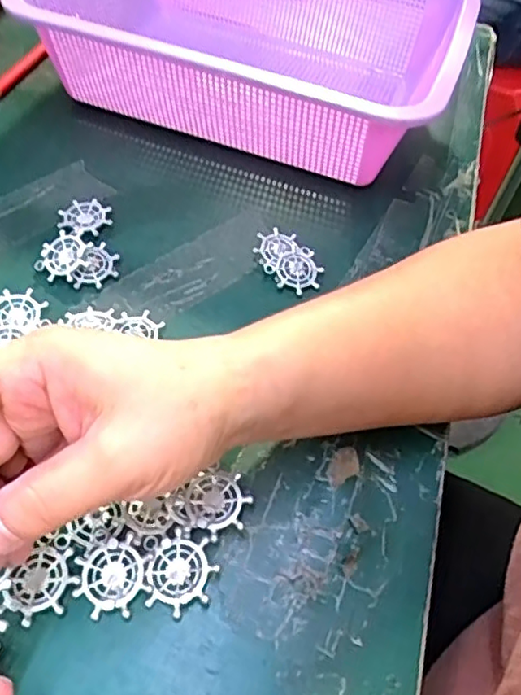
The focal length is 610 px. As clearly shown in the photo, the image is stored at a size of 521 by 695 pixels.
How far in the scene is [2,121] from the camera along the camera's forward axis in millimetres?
435

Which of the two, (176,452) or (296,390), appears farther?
(296,390)

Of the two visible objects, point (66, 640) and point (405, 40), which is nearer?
point (66, 640)

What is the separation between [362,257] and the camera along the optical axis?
0.39 m

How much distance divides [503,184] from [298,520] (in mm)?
759

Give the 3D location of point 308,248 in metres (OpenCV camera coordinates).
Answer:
(0.030, -0.062, 0.376)

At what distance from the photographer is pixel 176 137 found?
436 millimetres

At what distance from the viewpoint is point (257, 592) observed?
262 millimetres

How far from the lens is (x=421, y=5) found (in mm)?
453

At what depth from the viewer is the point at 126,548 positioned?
0.26 metres

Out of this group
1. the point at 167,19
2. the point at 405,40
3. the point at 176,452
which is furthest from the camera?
the point at 167,19

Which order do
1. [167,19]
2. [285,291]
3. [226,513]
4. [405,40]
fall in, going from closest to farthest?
[226,513]
[285,291]
[405,40]
[167,19]

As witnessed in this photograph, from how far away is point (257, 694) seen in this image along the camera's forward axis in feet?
0.79

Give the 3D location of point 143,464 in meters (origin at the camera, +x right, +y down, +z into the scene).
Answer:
(-0.038, 0.038, 0.201)

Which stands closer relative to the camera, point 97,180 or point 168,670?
point 168,670

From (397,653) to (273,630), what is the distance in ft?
0.17

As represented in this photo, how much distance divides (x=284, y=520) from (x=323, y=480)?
0.03 meters

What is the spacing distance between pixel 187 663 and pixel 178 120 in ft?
1.12

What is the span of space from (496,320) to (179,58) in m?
0.24

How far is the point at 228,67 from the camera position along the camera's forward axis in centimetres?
35.3

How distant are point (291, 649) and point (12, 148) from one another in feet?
1.19

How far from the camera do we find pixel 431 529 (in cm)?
28.4

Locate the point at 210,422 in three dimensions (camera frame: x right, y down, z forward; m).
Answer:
(-0.018, 0.026, 0.216)
